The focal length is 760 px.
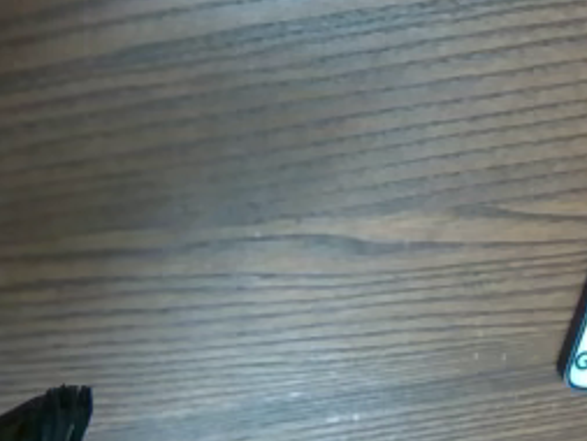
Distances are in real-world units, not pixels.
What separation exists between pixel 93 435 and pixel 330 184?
12.1cm

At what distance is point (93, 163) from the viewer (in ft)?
0.848

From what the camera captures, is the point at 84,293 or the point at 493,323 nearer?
the point at 84,293

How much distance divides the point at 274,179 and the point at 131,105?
5.2 centimetres

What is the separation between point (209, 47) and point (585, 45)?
136 millimetres

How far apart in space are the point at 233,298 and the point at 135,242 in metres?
0.039

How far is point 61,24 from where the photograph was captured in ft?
0.798

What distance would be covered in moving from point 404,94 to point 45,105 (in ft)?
0.376

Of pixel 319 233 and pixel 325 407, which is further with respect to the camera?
pixel 325 407

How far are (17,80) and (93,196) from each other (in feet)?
0.138

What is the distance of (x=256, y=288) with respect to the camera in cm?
28.1

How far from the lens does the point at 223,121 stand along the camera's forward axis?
25.9 cm

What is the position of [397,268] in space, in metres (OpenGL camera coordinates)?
(0.040, -0.018, -0.286)

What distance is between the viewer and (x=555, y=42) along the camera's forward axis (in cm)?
26.5

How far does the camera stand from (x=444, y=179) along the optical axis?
0.909ft

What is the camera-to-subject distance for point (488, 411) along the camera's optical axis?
0.315 meters

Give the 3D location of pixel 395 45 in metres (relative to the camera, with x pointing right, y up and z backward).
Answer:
(0.035, 0.061, -0.258)

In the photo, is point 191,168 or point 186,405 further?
point 186,405

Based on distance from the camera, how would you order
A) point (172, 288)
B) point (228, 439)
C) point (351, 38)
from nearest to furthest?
point (351, 38), point (172, 288), point (228, 439)

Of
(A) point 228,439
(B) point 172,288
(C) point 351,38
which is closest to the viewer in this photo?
(C) point 351,38

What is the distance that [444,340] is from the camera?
0.984ft

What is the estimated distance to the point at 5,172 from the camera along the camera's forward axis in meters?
0.256

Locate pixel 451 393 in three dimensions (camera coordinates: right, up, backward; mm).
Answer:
(65, -71, -309)
